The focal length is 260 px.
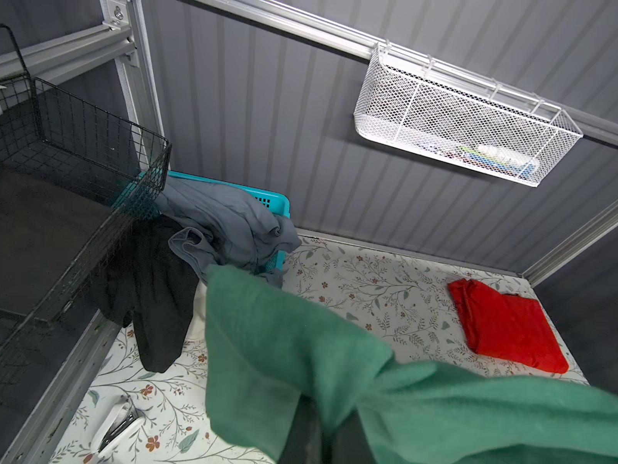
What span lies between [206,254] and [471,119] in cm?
51.2

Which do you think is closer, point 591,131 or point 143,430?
point 143,430

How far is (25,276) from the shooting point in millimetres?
256

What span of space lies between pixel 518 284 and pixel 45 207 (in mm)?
1116

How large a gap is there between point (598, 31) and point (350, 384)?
70.8cm

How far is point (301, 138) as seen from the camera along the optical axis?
60.7cm

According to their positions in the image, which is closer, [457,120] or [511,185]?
[457,120]

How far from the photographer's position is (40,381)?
17.52 inches

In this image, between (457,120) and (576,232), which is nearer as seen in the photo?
(457,120)

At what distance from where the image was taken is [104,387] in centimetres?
44.9

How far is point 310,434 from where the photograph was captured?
0.212 feet

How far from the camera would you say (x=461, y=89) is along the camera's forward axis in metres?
0.48

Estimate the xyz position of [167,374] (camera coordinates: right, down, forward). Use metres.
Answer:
(-0.247, 0.235, 0.476)

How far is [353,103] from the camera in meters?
0.54

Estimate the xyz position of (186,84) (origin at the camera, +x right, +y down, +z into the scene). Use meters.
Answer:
(-0.248, -0.281, 0.550)

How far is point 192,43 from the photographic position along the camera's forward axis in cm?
49.8

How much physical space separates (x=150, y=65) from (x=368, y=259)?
0.65 m

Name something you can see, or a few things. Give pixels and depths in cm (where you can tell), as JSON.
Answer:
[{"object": "black garment", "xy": [154, 306], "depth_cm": 43.7}, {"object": "teal basket", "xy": [270, 201]}, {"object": "grey garment", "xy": [226, 217], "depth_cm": 60.9}]
